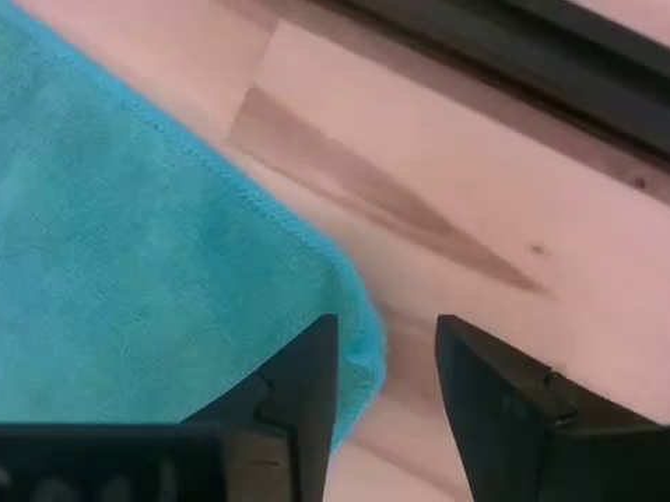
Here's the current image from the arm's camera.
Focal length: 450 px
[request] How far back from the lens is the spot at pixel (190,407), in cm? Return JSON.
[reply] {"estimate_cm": 14.2}
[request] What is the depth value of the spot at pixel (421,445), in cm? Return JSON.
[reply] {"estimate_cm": 13.8}
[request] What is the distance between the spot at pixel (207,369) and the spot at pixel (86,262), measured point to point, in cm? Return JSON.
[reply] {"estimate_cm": 5.1}
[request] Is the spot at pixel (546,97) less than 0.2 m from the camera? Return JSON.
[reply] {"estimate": true}
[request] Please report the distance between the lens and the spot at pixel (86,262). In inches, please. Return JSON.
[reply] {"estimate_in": 5.6}
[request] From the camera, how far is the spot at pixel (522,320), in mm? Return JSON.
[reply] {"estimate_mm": 133}
